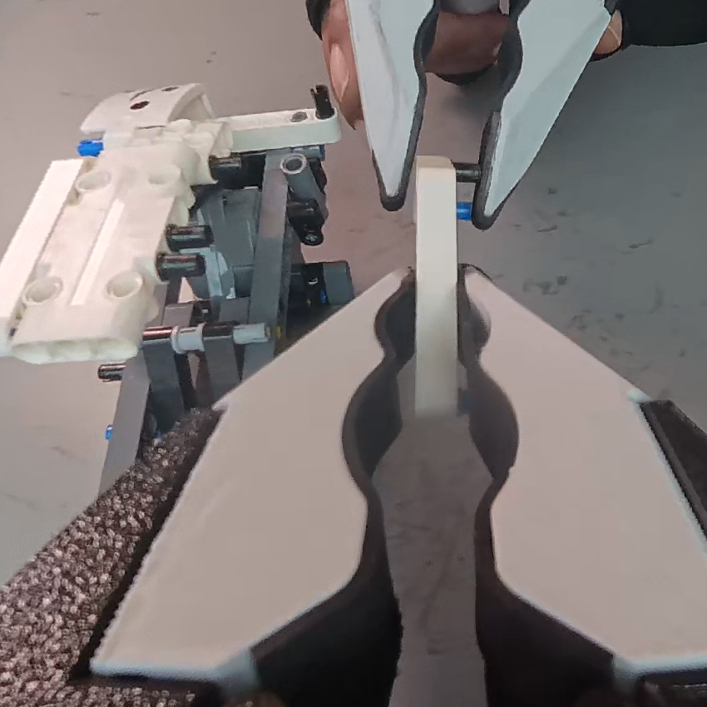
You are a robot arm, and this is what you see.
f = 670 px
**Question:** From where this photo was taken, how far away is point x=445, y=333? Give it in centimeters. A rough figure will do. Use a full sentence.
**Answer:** The camera sees point x=445, y=333 at a depth of 13 cm.

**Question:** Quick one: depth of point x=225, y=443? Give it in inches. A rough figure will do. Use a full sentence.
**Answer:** Point x=225, y=443 appears at a camera distance of 4 in.

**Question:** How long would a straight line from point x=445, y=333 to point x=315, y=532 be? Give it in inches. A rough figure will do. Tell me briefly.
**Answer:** Straight-line distance, point x=445, y=333 to point x=315, y=532: 2 in.

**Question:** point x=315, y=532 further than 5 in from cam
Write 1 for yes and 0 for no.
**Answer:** 0

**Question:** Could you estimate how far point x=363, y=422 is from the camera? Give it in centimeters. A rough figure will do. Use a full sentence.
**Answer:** Measured from the camera, point x=363, y=422 is 10 cm away.

